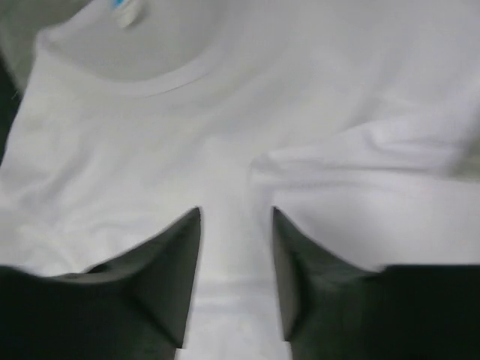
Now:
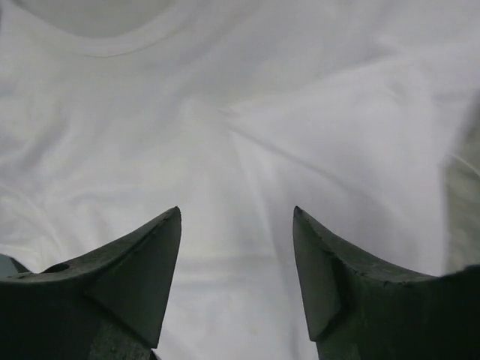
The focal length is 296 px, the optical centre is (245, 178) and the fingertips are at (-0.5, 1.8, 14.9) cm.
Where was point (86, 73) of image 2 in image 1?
[110, 111]
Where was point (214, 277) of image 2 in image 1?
[226, 300]
